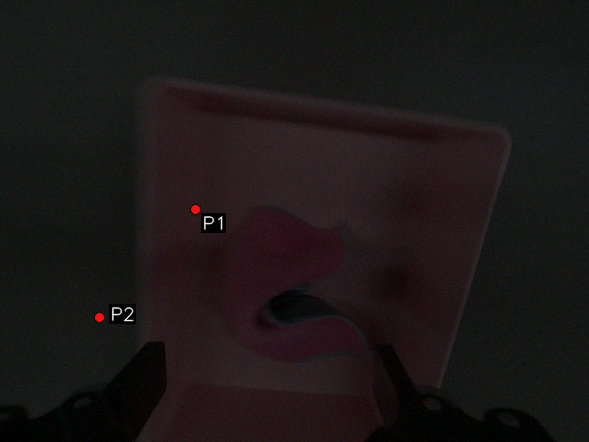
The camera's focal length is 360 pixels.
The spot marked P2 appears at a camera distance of 37.2 cm.
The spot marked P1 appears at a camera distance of 34.4 cm.
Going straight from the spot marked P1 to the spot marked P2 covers 16.0 cm.
